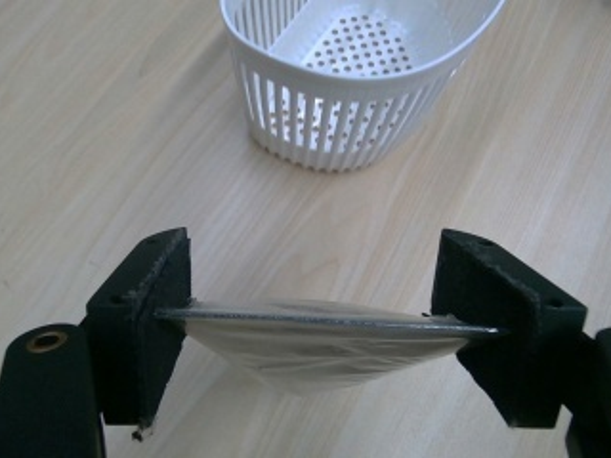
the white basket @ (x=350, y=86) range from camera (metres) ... 0.174
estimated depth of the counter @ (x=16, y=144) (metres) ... 0.264
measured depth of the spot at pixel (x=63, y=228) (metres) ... 0.247
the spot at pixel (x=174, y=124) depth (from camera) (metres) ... 0.275
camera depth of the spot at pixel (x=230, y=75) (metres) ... 0.290
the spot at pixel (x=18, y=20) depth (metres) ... 0.297
